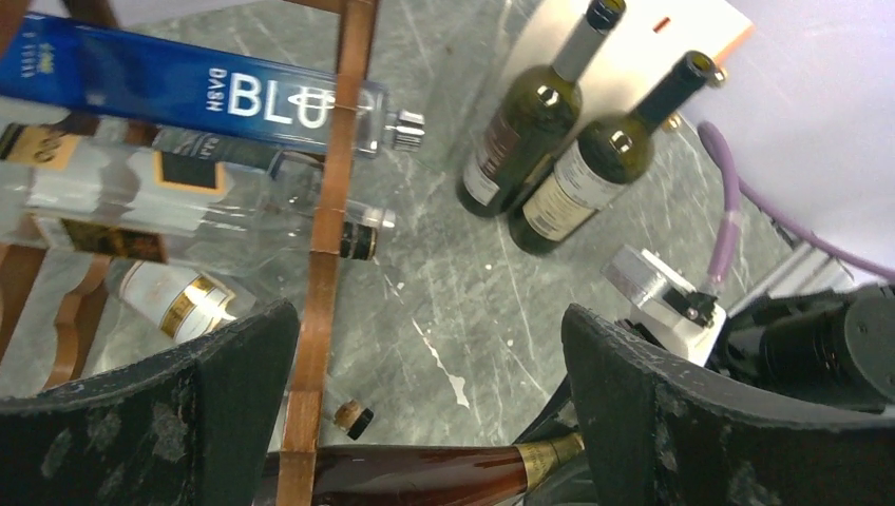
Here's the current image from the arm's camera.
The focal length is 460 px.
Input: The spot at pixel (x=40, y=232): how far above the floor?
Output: Its height is 17.2 centimeters.
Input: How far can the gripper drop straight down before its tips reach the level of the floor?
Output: I'd estimate 34.3 centimeters.
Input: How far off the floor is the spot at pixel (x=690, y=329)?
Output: Its height is 29.1 centimeters.
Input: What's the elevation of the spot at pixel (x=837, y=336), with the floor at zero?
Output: Its height is 31.7 centimeters.
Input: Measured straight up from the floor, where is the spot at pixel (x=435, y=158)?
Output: It's 2.1 centimeters up.
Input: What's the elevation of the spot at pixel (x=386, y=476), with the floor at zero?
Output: Its height is 18.1 centimeters.
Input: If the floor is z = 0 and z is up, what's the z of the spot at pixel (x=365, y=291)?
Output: It's 0.0 centimeters up.
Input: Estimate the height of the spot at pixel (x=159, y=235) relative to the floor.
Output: Its height is 17.7 centimeters.
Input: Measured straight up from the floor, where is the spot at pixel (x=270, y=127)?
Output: Its height is 18.4 centimeters.
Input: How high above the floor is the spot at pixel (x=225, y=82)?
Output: Its height is 20.0 centimeters.
